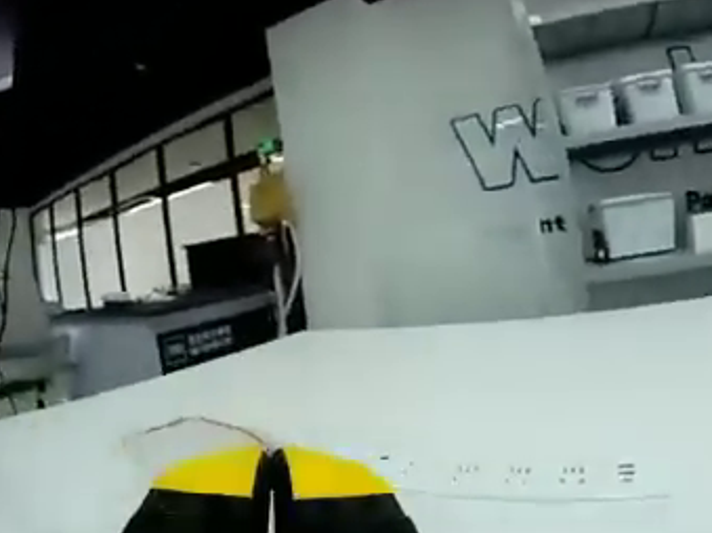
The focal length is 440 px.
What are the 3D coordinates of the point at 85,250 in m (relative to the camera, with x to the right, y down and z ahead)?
(-3.421, -0.175, 4.921)

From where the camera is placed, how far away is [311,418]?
0.485 m

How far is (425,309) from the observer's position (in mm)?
2635

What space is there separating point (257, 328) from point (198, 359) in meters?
0.507

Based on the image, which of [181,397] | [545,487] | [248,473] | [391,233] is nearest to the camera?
[248,473]

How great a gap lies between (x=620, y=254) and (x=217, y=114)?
3.558 m

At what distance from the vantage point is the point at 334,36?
8.616 ft

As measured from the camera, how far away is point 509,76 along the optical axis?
232.6 centimetres

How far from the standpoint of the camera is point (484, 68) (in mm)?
2381

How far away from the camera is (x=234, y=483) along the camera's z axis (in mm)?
85

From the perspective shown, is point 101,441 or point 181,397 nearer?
point 101,441

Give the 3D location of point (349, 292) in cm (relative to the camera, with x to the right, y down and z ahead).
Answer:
(-3.7, 16.1, 275.0)

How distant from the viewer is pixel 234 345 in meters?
2.447

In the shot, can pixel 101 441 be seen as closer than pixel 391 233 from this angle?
Yes

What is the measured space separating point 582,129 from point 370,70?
4.475 ft

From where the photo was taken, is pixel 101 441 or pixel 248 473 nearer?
pixel 248 473

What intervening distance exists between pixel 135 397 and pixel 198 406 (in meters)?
0.134

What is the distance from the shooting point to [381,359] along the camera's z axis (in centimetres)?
72.4

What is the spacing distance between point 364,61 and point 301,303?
5.225 ft

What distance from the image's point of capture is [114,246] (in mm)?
4680

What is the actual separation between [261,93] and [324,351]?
336.3 cm

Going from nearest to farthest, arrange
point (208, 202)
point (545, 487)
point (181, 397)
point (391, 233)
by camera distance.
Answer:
point (545, 487) → point (181, 397) → point (391, 233) → point (208, 202)

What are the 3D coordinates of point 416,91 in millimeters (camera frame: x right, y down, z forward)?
(405, -1047, 2555)
